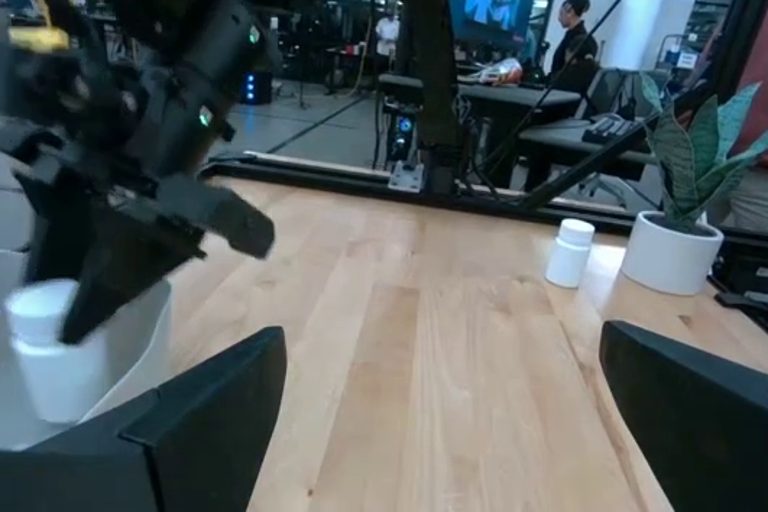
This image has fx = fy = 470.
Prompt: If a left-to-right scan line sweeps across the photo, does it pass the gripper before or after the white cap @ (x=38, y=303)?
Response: After.

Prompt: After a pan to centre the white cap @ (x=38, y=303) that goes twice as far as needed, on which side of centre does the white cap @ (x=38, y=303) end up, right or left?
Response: Right.

